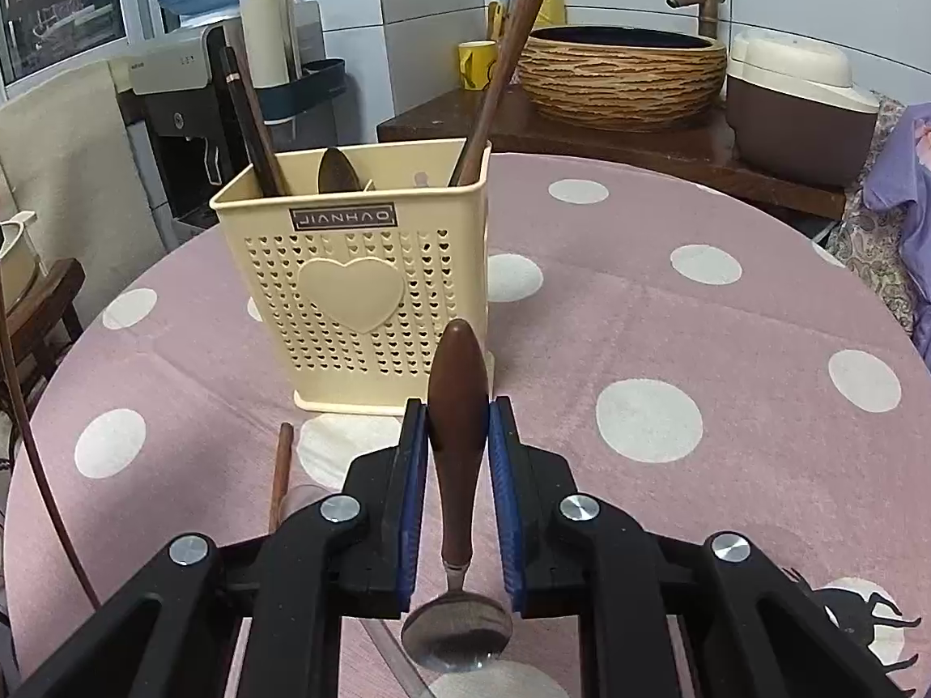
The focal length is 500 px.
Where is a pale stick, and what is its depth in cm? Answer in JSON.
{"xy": [420, 691], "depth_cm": 16.7}
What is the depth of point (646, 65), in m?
0.627
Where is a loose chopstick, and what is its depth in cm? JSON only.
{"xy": [280, 474], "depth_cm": 26.8}
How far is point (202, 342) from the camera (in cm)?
38.5
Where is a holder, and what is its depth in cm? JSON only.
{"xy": [363, 283], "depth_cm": 24.8}
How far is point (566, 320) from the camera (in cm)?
37.3
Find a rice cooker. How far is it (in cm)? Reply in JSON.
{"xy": [804, 112], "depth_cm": 48.0}
